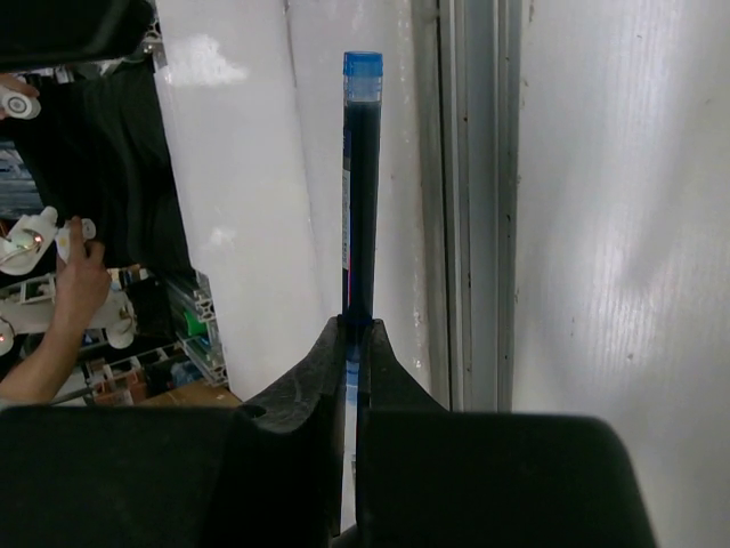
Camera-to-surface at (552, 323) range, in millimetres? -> 223 millimetres
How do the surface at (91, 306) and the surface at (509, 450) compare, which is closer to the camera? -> The surface at (509, 450)
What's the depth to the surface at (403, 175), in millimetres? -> 277 millimetres
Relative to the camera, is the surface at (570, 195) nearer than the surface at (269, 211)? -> Yes
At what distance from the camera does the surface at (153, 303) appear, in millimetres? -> 889 millimetres
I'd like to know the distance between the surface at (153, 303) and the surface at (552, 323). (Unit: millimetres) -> 852 millimetres
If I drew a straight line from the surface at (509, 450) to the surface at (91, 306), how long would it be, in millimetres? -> 982 millimetres
